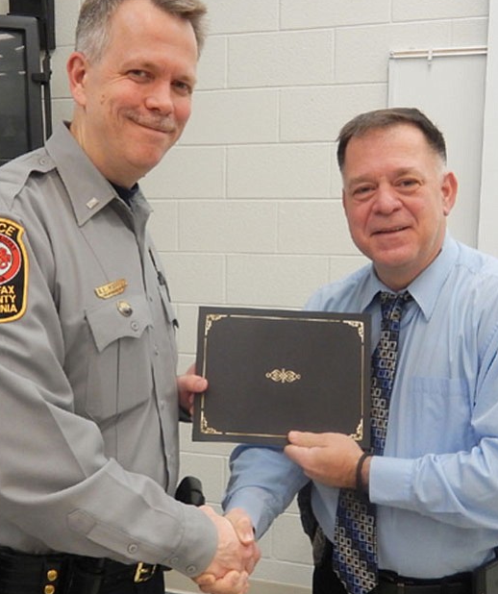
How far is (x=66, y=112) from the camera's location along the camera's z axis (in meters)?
2.88

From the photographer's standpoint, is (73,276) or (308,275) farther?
(308,275)

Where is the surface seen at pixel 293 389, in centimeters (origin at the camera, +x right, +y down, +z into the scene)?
(8, 18, 138)

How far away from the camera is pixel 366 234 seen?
4.67ft

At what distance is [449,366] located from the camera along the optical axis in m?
1.34

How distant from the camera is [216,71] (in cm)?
268

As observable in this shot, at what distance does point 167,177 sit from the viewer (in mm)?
2779

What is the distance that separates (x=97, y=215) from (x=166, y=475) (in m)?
0.50

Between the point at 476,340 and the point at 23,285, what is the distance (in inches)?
31.4

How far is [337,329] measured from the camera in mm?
1392

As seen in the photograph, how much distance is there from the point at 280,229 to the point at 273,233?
0.03 metres

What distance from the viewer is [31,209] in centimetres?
120

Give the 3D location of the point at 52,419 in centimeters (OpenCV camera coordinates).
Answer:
(-29, 18, 108)

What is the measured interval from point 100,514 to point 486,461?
2.14ft

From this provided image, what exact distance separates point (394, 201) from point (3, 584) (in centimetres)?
96

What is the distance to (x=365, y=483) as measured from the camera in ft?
4.32

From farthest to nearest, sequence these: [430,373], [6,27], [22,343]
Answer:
[6,27] → [430,373] → [22,343]

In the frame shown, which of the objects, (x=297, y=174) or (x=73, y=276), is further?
(x=297, y=174)

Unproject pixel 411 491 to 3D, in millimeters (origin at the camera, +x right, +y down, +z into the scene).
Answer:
(287, 343, 1278)

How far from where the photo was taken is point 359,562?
53.7 inches

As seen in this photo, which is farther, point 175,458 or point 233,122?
point 233,122

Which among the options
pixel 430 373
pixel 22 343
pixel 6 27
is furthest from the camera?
pixel 6 27

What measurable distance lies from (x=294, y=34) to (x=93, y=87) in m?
1.47
